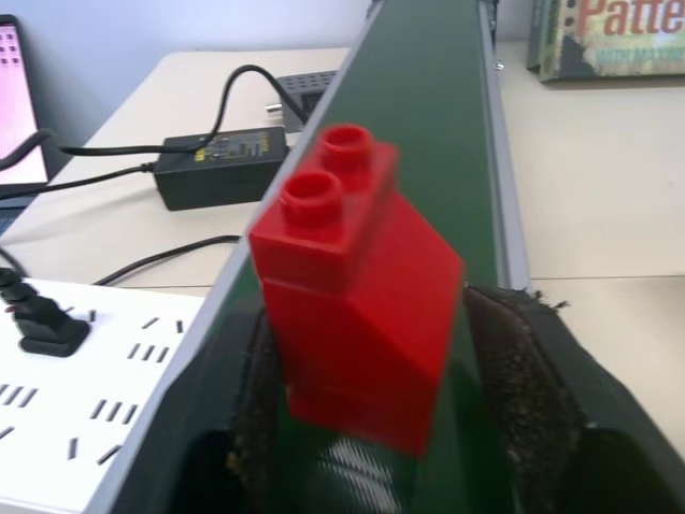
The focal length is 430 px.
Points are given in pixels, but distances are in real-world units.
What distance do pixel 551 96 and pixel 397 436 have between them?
1.349ft

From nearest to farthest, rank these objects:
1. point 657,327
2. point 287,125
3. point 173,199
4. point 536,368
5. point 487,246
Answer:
point 536,368 < point 487,246 < point 657,327 < point 173,199 < point 287,125

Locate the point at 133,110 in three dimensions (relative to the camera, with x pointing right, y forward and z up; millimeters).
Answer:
(-225, 453, 158)

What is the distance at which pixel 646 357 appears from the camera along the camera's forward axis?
0.196 m

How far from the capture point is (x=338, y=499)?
8.8cm

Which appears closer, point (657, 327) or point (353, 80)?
point (657, 327)

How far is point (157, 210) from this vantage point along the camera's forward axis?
1.042 feet

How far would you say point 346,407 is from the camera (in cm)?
9.5

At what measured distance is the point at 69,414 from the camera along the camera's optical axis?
16.1 cm

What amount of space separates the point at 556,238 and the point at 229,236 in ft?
0.686

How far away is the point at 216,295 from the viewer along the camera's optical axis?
0.136m

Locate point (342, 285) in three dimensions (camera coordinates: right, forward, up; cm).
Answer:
(0.0, 7.3, -0.5)

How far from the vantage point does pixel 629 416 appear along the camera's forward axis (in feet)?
0.201

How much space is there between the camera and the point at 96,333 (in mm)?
191

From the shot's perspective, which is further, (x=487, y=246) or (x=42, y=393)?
(x=42, y=393)

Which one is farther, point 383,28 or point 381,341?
point 383,28

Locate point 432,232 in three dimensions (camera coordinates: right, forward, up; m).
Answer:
(0.020, 0.093, 0.005)

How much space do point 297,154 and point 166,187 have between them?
14.6 centimetres

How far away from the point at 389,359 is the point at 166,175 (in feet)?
0.866

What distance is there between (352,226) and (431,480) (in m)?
0.057

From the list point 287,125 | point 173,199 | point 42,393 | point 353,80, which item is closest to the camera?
point 42,393

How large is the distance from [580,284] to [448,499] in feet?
0.609

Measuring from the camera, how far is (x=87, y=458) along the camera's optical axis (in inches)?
5.85
